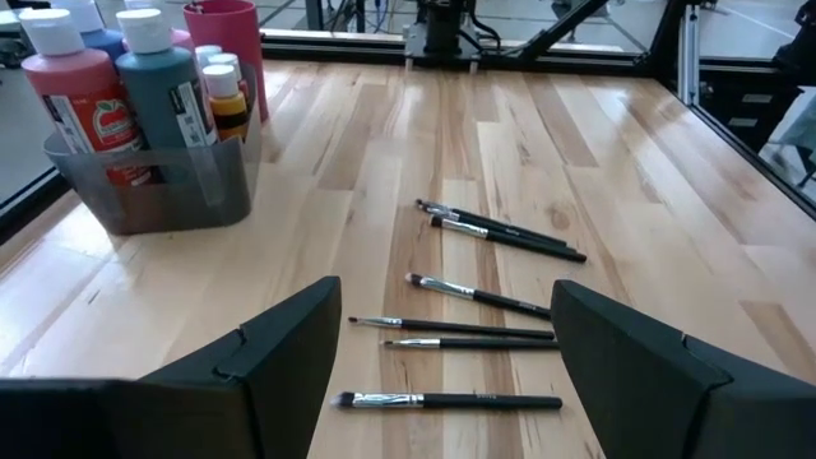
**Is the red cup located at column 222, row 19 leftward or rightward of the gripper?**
Looks like left.

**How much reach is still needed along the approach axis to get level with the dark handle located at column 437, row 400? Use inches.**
About 3.9 in along the axis.

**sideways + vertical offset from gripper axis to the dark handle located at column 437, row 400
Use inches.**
Go 0.2 in to the right and 4.8 in down.

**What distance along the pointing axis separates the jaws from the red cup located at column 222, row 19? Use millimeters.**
That'd be 379 mm.

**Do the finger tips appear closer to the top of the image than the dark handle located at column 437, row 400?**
Yes.

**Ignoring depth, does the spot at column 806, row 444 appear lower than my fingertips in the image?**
Yes.

